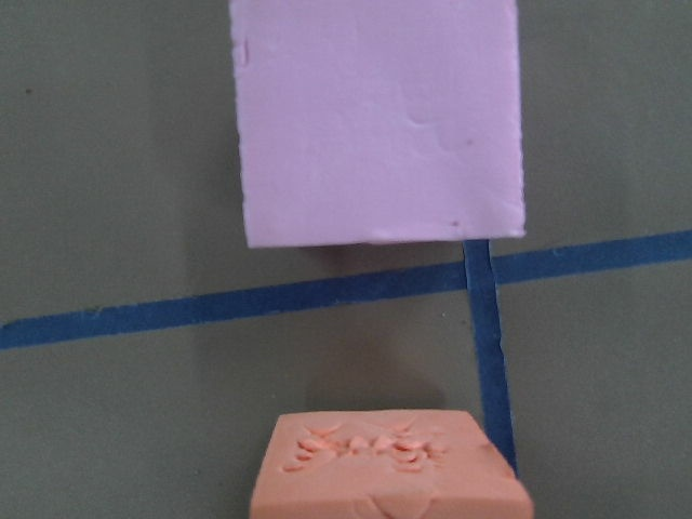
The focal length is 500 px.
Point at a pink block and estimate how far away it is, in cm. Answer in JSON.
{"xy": [378, 120], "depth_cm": 11.2}
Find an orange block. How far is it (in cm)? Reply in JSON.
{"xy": [389, 476], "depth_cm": 12.2}
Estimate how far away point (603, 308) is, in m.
0.173
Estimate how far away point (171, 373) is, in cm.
17.5
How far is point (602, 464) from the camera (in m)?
0.176
